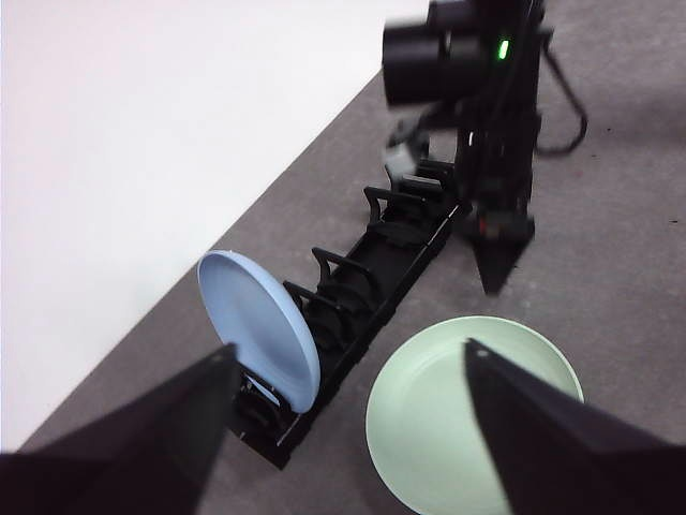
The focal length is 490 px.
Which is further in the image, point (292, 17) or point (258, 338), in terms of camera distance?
point (292, 17)

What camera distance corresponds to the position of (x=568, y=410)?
0.091m

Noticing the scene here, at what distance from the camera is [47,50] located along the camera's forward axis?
2.081ft

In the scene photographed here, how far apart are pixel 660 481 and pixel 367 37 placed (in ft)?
3.458

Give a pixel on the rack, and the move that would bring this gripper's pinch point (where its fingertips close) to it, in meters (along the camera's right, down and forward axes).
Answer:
(375, 258), offset (0.033, -0.027, 0.527)

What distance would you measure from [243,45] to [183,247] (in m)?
0.354

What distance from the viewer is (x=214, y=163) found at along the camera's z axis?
83.6cm

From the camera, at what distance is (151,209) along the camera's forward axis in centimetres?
78.1

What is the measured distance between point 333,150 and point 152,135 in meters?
0.314

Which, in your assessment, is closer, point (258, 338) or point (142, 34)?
point (258, 338)

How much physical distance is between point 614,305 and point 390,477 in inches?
10.72

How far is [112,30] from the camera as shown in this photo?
26.74 inches

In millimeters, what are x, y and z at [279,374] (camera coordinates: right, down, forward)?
(-83, 134, 561)

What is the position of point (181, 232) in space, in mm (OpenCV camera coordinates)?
(-288, -44, 828)

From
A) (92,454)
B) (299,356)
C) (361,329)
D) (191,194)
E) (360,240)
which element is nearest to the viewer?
(92,454)

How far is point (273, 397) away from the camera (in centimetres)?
55.4

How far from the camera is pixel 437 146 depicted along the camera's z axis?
0.777 meters

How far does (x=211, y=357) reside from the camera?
0.117m
